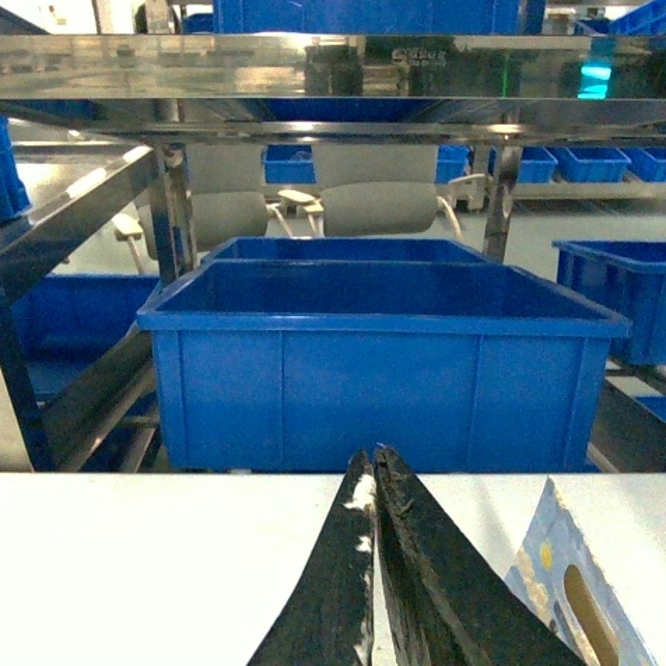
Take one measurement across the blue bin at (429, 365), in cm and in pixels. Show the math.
True span ≈ 43.0 cm
Endpoints: (156, 365), (603, 365)
Apparent span = 603 - 156 = 447 px
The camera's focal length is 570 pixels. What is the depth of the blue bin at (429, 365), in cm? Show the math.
Depth = focal length × true span / apparent span = 570 × 43.0 / 447 = 54.8 cm
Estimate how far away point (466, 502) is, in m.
0.475
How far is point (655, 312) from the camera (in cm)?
87.6
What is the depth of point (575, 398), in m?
0.555
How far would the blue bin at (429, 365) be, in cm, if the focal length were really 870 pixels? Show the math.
Depth = focal length × true span / apparent span = 870 × 43.0 / 447 = 83.7 cm
